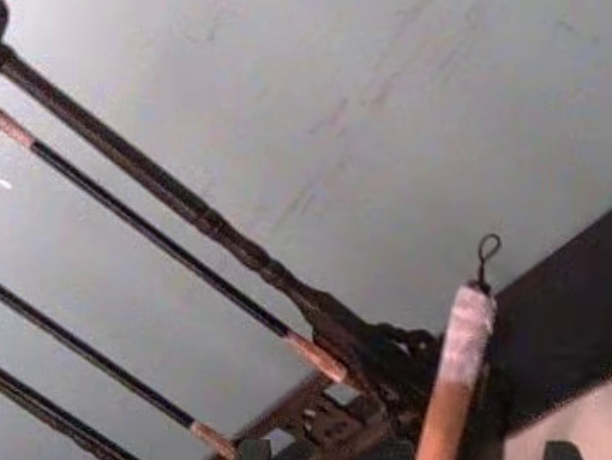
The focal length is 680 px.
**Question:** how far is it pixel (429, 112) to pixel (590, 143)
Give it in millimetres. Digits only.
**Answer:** 107

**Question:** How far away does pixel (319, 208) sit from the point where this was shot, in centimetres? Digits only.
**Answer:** 51.9

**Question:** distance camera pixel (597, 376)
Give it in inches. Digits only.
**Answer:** 13.2

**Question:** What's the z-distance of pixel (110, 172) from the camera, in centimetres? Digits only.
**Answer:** 56.1

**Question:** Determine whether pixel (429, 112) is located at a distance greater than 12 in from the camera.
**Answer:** Yes

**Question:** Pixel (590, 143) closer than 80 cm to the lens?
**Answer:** Yes

